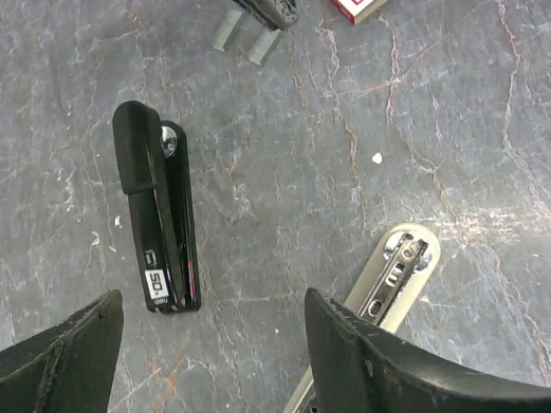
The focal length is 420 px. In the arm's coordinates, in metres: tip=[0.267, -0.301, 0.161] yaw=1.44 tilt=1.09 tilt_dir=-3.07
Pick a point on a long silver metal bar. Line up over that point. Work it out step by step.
Long silver metal bar: at (404, 260)
Spot straight below the gripper: (291, 312)
Error right in the image: about 0.072 m
Error up in the image: about 0.028 m
Image right, in the arm's axes = (cos(yaw), sin(yaw)) = (cos(1.44), sin(1.44)) = (0.130, 0.991)
Image up, in the arm's axes = (-sin(yaw), cos(yaw)) = (-0.991, 0.130)
Move = error right * image right + error up * image up = 0.072 * (0.130, 0.991) + 0.028 * (-0.991, 0.130) = (-0.018, 0.075) m
Goal = tip + move = (0.267, -0.301) + (-0.018, 0.075) = (0.249, -0.226) m
Distance to move = sqrt((-0.018)^2 + 0.075^2) = 0.077 m
Lined up before moving (within 0.02 m)? 0.077 >= 0.02, so no
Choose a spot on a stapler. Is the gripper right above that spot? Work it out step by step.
Stapler: at (152, 157)
Spot straight below the gripper: (291, 312)
Error right in the image: about -0.078 m
Error up in the image: about 0.102 m
Image right, in the arm's axes = (cos(yaw), sin(yaw)) = (cos(1.44), sin(1.44)) = (0.130, 0.991)
Image up, in the arm's axes = (-sin(yaw), cos(yaw)) = (-0.991, 0.130)
Move = error right * image right + error up * image up = -0.078 * (0.130, 0.991) + 0.102 * (-0.991, 0.130) = (-0.111, -0.064) m
Goal = tip + move = (0.267, -0.301) + (-0.111, -0.064) = (0.156, -0.365) m
Distance to move = sqrt((-0.111)^2 + (-0.064)^2) = 0.128 m
Lined up (within 0.02 m)? 0.128 >= 0.02, so no
